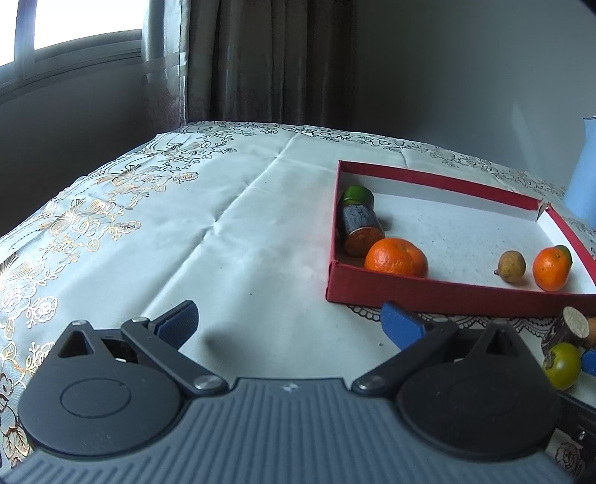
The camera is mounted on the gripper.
How far into the scene is the spot at pixel (231, 223), counting from the camera in cm? No need to be exact. Leave out the unit.
25

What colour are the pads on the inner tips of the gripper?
Blue

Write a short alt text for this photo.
A robot gripper faces a shallow box holding fruit on a cloth with a floral border.

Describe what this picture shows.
A dark two-fingered gripper is in front of a surface covered with a pale, flower-patterned cloth, where a shallow open box holds a few fruits and a small cylindrical item, with a curtain and window behind.

